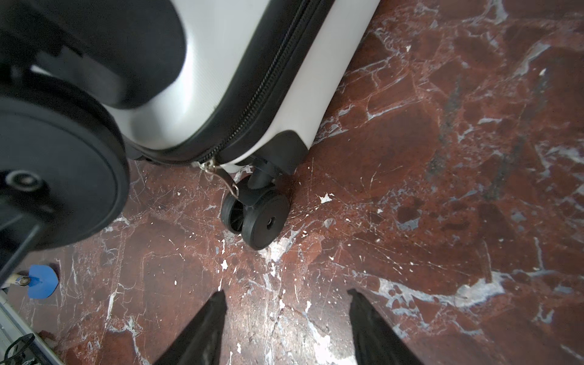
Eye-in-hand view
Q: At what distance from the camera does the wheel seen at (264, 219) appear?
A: 7.3 inches
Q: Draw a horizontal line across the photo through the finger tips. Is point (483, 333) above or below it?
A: below
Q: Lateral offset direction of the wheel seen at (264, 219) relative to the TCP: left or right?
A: left
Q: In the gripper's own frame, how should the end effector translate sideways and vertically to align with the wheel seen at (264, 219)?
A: 0.6 inches left / 0.9 inches down
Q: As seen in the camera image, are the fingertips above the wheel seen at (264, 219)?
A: no
